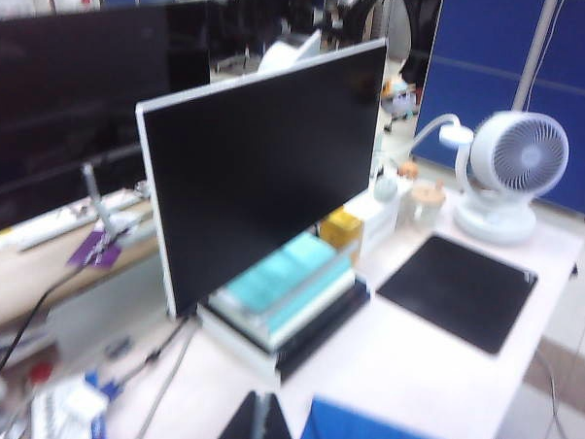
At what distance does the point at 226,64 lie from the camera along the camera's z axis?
4.090 m

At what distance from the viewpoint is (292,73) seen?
649 millimetres

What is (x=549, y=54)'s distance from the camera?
92.16 inches

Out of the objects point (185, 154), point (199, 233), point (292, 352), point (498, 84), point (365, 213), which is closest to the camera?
point (185, 154)

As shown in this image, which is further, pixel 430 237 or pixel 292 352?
pixel 430 237

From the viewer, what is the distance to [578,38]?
2219mm

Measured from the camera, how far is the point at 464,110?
2.775m

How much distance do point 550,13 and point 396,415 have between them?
2373mm

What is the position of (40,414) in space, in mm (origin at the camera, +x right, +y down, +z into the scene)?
(-392, 304, 698)

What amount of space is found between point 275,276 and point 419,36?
279.1 cm

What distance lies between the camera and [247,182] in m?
0.662

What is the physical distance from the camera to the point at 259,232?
2.398 ft

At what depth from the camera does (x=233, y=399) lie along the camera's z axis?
751 mm

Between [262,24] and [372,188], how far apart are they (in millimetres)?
3451

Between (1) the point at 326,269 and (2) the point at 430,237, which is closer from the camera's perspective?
(1) the point at 326,269

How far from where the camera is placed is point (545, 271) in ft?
3.460

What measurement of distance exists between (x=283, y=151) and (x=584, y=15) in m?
2.269

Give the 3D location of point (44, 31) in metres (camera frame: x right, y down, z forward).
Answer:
(-0.374, -0.283, 0.678)

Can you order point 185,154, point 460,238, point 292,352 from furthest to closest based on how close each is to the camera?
point 460,238 > point 292,352 > point 185,154

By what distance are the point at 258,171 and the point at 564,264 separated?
0.850 meters

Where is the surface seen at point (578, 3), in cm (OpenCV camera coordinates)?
(142.8, -108.0, 216.4)

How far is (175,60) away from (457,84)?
2324mm

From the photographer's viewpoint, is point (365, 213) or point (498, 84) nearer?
point (365, 213)
